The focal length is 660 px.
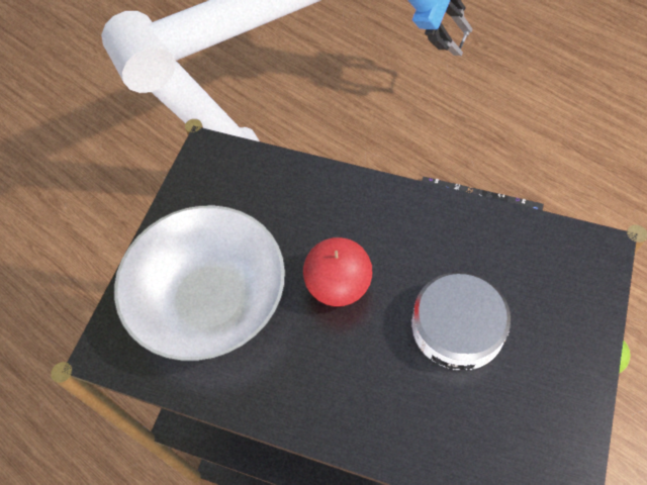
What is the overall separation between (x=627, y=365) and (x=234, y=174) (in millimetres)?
796

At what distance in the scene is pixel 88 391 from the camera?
65.3 centimetres

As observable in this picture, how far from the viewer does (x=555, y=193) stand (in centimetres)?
135.2

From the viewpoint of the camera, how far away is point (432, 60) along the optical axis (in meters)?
1.544

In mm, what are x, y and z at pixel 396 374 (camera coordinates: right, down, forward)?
(66, 119, 597)

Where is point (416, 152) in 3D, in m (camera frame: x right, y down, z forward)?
(0.199, -0.195, 1.419)

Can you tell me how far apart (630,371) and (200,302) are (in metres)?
0.865

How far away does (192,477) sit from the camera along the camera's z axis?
107.2 cm

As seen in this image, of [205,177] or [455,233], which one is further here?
[205,177]

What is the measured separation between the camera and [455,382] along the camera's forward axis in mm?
590

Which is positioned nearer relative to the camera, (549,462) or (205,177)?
(549,462)

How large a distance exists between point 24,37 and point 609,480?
1619mm

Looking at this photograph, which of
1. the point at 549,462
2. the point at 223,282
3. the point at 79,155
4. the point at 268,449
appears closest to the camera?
the point at 549,462

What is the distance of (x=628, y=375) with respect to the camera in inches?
45.83

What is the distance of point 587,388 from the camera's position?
582mm

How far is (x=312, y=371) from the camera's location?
0.602m

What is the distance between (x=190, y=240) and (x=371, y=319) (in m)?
0.195
